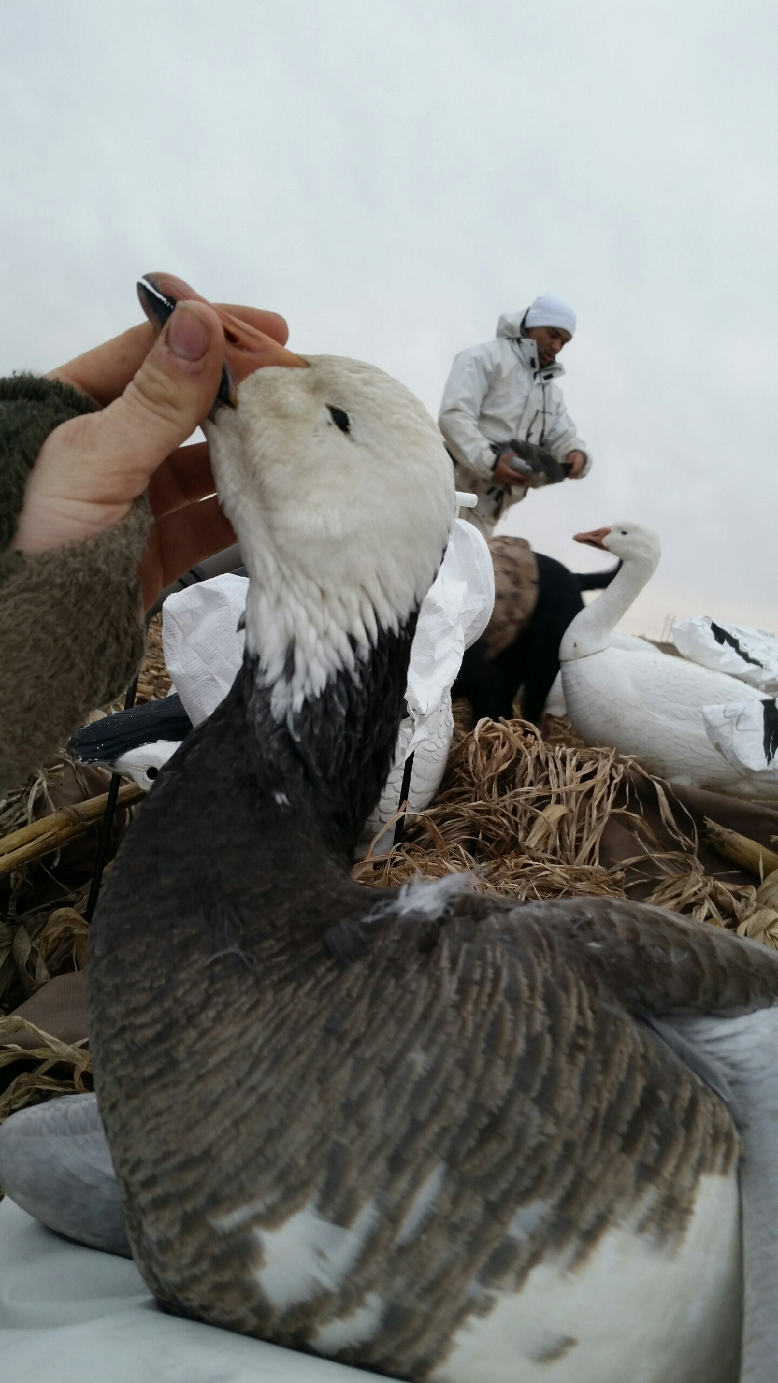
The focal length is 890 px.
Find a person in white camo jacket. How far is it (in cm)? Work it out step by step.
Pixel: (511, 407)
Edge pixels: (478, 526), (544, 294)
Span in pixels = sqrt((544 - 478)^2 + (526 - 294)^2) = 241 px
Actual span ≈ 85.0 cm
Depth = focal length * actual span / span in pixels = 890 * 85.0 / 241 = 313.9 cm
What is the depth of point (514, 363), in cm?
314.0
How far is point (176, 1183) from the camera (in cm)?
60.8
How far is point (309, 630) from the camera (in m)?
0.731
